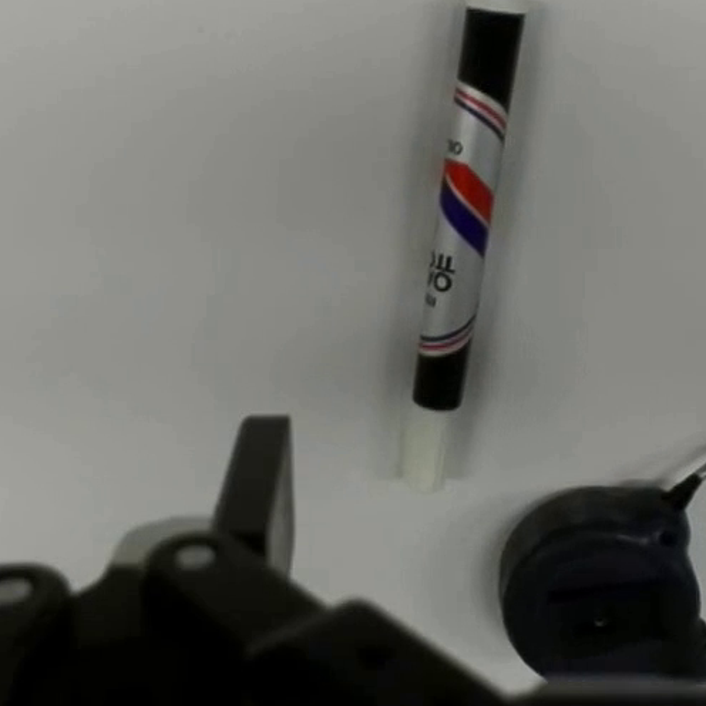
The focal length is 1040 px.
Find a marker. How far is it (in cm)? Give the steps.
Location: (461, 242)
Endpoints: (420, 485), (496, 7)
Span in the image = √((496 - 420)² + (485 - 7)²) = 484 px
Physical span ≈ 14.6 cm
Distance = focal length × physical span / span in the image = 1040 × 14.6 / 484 = 31.4 cm
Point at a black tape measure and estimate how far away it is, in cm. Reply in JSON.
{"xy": [601, 578], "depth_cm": 31.3}
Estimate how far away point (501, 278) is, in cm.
31.1
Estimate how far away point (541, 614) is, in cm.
31.8
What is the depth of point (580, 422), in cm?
32.8
